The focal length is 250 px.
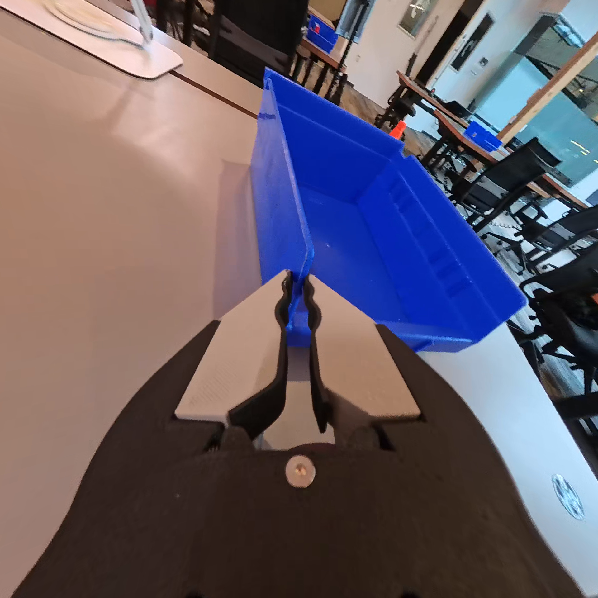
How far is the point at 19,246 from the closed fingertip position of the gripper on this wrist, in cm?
18.1

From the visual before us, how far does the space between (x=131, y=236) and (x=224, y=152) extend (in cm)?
19.9

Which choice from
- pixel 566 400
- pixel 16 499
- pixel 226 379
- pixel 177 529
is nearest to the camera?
pixel 177 529

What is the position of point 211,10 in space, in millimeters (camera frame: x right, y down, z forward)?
(-1069, -3508, 3047)

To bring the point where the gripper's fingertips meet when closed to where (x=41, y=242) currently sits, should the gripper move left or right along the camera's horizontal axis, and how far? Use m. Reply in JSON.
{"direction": "left", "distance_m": 0.174}

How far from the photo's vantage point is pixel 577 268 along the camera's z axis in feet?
4.776

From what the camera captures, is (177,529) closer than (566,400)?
Yes

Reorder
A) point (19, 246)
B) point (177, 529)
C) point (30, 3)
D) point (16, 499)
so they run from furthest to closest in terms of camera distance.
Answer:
1. point (30, 3)
2. point (19, 246)
3. point (16, 499)
4. point (177, 529)

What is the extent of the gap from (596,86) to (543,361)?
20.620ft

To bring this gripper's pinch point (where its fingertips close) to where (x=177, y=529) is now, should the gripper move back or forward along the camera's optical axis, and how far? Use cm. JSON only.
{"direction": "back", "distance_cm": 11.0}

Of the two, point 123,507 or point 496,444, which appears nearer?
point 123,507

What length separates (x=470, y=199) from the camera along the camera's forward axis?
2494 millimetres

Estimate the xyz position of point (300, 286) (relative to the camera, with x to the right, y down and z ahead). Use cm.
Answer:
(0.1, -0.7, 14.0)

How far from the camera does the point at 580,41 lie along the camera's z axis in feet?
14.428

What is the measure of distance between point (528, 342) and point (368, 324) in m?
2.305

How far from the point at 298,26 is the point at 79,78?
1674mm

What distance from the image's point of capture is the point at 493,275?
23.3 cm

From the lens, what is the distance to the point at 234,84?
1.607ft

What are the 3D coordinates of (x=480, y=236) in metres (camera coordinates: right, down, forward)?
(2.394, -0.819, 3.306)

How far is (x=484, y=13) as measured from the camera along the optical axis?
4479 millimetres

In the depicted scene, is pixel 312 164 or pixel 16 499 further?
pixel 312 164

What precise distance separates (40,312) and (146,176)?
16.3 centimetres

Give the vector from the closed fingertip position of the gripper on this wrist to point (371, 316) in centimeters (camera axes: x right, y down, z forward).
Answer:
(7.8, 3.3, 11.4)

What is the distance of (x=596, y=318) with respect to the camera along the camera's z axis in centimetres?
138.7

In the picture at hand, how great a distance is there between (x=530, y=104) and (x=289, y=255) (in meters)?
6.545

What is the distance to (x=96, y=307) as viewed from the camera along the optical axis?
162mm

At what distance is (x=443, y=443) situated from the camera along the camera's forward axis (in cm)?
5.8
